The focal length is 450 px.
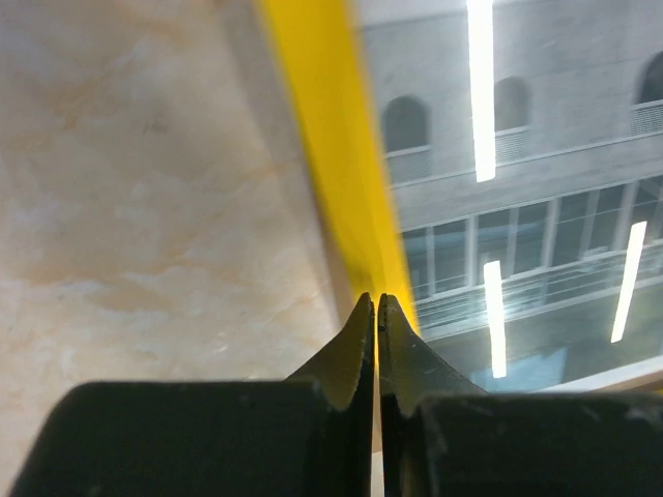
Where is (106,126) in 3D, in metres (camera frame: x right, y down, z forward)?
(-0.068, -0.037, 0.143)

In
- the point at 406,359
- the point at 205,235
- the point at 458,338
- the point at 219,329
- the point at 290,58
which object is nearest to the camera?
the point at 406,359

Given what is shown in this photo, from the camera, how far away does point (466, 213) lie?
172 millimetres

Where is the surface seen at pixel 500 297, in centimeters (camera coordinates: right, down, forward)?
(7.8, 2.3, 20.0)

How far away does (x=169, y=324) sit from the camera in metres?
0.187

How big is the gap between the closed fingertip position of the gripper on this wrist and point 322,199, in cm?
4.3

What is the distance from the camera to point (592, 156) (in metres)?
0.164

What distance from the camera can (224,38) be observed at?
0.438ft

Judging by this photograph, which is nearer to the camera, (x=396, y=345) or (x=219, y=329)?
(x=396, y=345)

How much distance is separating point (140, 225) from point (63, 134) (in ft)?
0.117

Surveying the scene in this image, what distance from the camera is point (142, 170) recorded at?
15.2cm

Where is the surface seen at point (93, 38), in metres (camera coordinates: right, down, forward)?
(-0.065, -0.058, 0.130)

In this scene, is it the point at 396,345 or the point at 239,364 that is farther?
the point at 239,364

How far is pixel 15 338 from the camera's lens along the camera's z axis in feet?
0.594

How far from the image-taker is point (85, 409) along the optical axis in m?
0.036

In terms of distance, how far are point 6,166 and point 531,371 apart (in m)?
0.246

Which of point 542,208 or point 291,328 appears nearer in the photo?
point 542,208

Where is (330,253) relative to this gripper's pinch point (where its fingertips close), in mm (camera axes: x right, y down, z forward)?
(-16, -17, 30)

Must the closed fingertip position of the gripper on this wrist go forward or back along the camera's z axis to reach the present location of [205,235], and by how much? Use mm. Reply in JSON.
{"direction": "forward", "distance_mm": 19}

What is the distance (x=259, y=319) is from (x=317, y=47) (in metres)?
0.111

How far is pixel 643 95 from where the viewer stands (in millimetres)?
153

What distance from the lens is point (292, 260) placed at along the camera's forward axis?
0.178m

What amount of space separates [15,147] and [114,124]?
30 mm

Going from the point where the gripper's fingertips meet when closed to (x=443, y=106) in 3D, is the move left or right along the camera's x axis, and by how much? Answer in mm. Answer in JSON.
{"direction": "right", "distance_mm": 22}

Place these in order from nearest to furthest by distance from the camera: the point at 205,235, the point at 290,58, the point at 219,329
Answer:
the point at 290,58, the point at 205,235, the point at 219,329

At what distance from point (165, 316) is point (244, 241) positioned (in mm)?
47

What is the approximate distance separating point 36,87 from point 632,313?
0.880 ft
